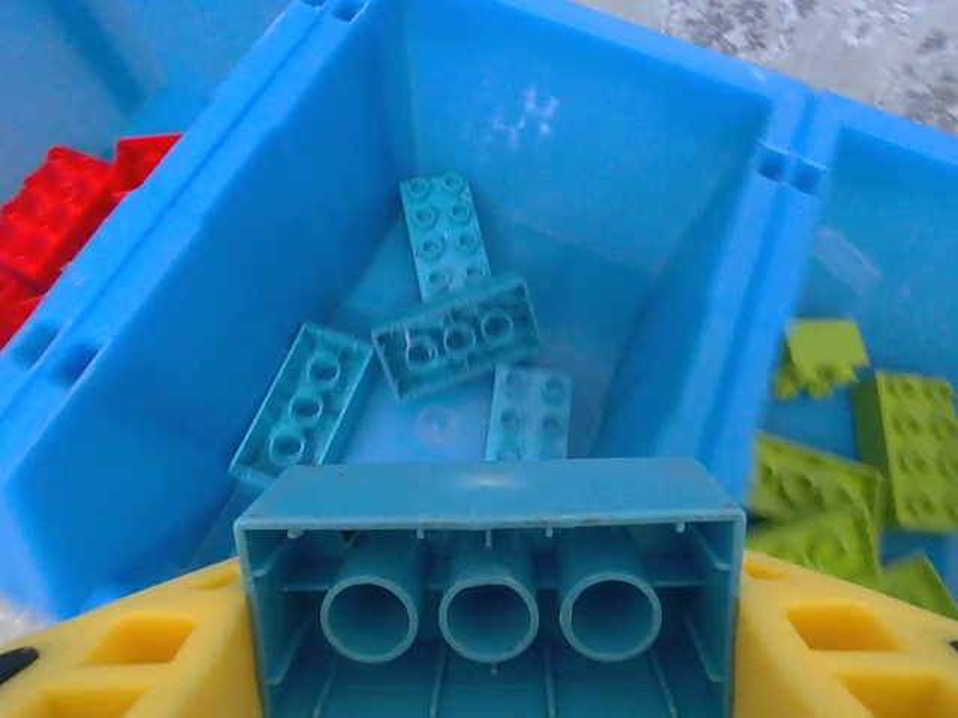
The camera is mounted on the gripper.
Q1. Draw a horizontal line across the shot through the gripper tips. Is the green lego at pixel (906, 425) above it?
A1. yes

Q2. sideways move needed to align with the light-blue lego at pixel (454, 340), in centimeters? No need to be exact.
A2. 1 centimeter left

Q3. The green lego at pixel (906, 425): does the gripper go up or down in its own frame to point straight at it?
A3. down

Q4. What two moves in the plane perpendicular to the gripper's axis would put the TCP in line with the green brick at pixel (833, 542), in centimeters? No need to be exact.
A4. 13 centimeters right, 9 centimeters down

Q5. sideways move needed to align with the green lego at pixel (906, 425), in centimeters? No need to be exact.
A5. 17 centimeters right

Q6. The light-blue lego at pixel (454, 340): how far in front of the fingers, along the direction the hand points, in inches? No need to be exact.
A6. 6 inches

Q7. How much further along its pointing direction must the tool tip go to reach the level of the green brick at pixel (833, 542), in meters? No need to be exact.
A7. 0.10 meters

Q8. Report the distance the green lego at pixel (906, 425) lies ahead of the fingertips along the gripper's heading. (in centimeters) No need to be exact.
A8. 13 centimeters

